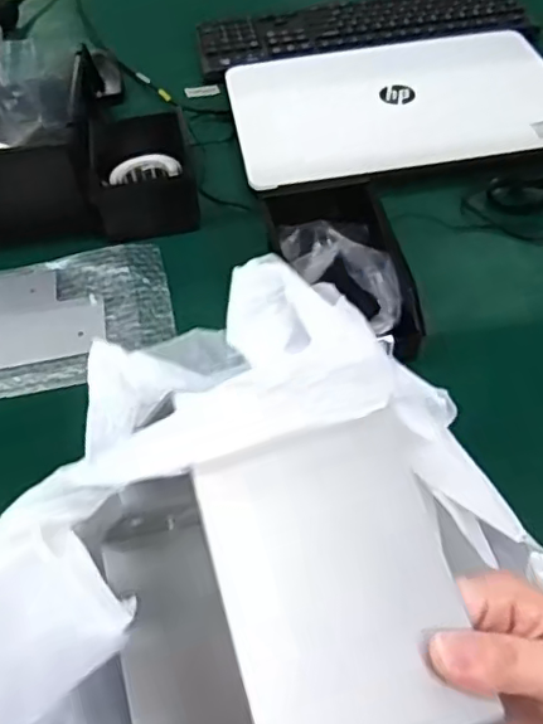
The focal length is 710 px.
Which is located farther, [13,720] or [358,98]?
[358,98]

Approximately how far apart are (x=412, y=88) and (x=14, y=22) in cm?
59.9

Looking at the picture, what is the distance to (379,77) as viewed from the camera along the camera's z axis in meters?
0.834

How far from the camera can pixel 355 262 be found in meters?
0.607

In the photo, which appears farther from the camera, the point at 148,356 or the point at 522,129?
the point at 522,129

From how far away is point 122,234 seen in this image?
27.96 inches

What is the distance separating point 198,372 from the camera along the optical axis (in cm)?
42.5

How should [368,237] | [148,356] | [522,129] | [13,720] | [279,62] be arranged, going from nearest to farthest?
1. [13,720]
2. [148,356]
3. [368,237]
4. [522,129]
5. [279,62]

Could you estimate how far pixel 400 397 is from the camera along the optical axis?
1.129ft

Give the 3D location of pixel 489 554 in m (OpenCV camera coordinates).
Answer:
(0.104, 0.091, 0.360)

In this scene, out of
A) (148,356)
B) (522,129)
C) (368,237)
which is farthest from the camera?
(522,129)

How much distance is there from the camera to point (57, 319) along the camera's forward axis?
65.2 centimetres

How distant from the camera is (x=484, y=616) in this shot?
0.303 metres

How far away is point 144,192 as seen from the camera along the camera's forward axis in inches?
27.69

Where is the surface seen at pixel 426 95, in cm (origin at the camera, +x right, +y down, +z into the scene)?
(17.9, -31.1, 80.6)

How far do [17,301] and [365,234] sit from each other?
33.7 centimetres

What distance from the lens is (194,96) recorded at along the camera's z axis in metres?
0.882

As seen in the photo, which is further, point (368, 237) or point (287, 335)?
point (368, 237)

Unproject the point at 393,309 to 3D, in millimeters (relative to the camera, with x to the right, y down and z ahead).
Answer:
(100, -46, 592)

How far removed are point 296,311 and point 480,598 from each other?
14.5 cm

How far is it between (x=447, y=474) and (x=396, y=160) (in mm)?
490

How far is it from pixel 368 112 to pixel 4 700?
2.273ft

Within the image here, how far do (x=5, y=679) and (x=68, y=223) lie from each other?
1.762 feet
